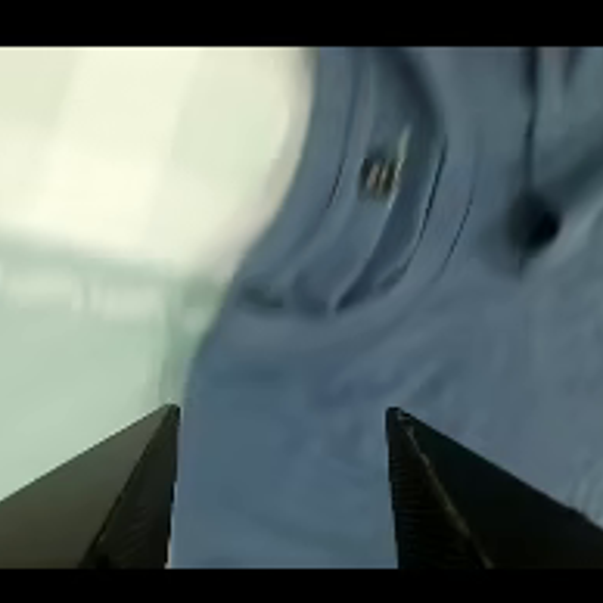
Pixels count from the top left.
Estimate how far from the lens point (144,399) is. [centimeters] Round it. It's about 31 centimeters away.
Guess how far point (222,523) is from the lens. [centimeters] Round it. Maybe 35 centimeters.
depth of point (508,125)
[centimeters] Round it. It's roughly 36 centimeters from the lens.
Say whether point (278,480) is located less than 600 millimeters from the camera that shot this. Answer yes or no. yes
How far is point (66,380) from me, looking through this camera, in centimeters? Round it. Somewhere near 29 centimeters.
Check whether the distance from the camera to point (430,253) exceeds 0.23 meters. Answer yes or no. yes
